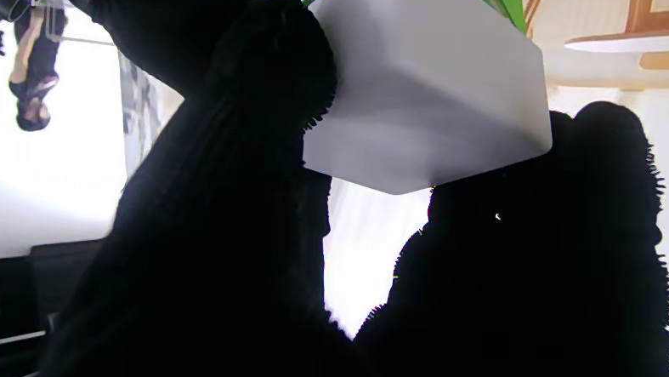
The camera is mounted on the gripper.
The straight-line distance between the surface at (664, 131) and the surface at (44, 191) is 3.99 meters.
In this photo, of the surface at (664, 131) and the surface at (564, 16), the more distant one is the surface at (564, 16).
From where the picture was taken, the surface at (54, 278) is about 3.98 meters away.
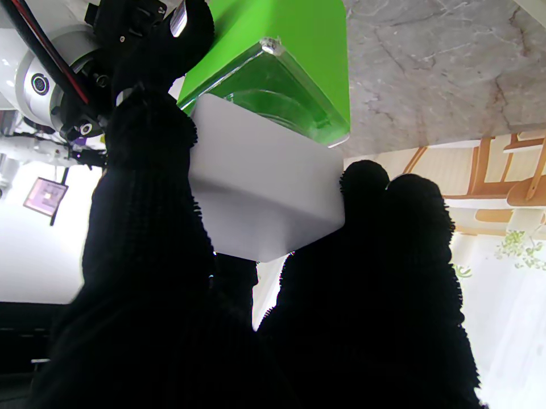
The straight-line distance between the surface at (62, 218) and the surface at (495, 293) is 3.13 meters.
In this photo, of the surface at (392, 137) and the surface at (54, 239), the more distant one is the surface at (54, 239).
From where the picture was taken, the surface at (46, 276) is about 2.99 meters away.
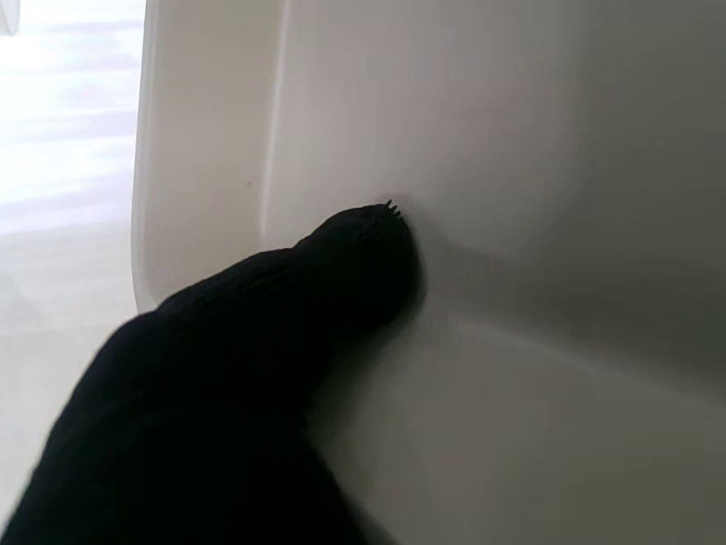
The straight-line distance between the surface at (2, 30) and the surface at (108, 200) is 0.13 meters.
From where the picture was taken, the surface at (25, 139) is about 0.31 meters away.
